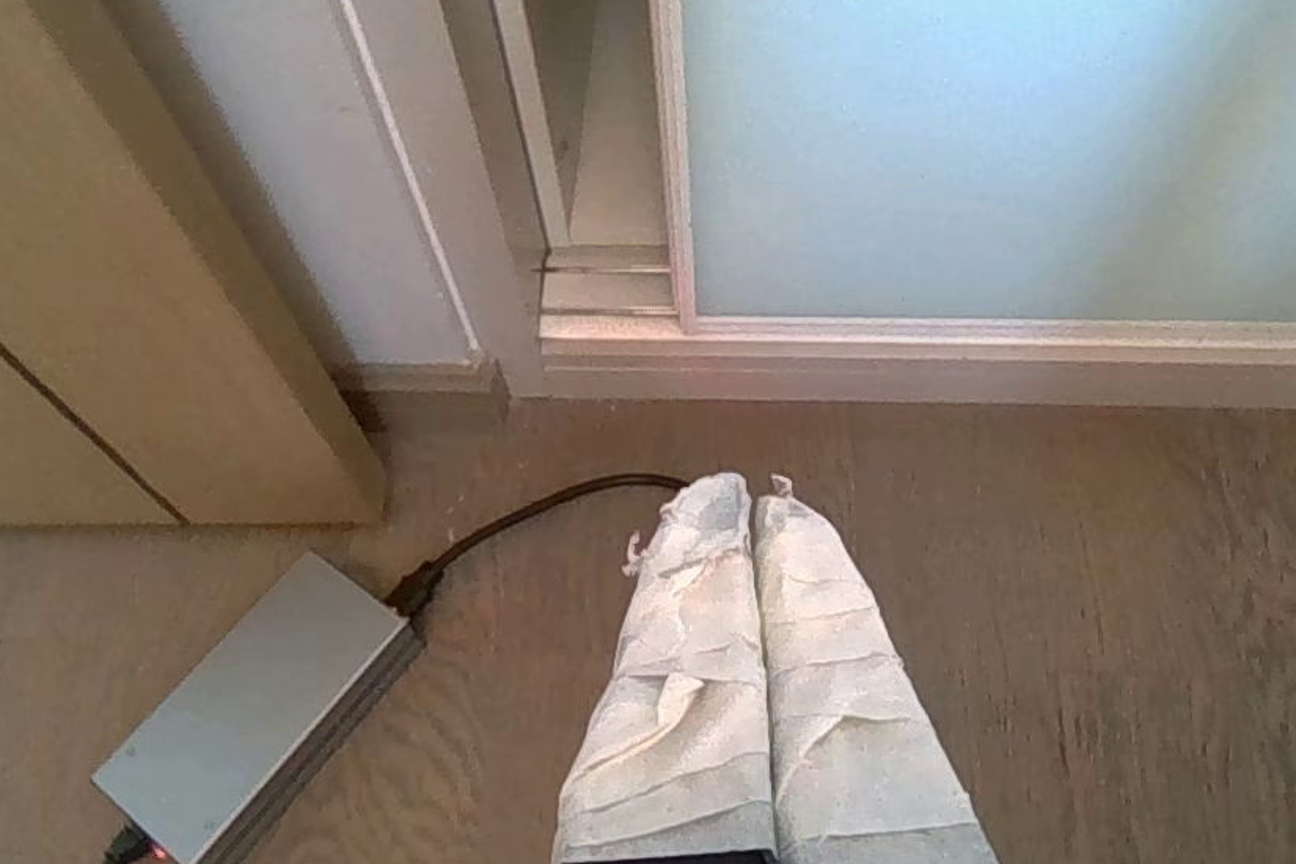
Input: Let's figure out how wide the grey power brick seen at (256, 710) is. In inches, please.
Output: 4.5
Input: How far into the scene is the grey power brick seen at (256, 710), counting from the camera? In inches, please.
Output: 27.8
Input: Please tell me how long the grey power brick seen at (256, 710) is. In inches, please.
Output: 8.5
